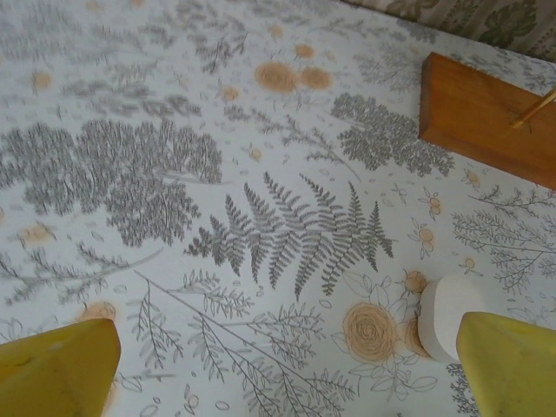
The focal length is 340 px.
Of pixel (535, 304) and pixel (35, 359), the one in front from the camera's view is pixel (35, 359).
From the look of it, pixel (512, 231) is 30.8 centimetres from the camera.
The distance from the camera to pixel (529, 241) is 30.8 centimetres.
Pixel (416, 149) has a depth from the camera of 32.6 centimetres.
